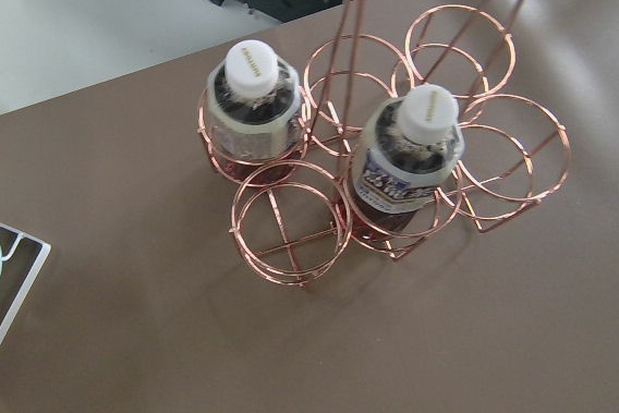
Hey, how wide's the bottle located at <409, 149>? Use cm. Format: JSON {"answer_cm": 5.9}
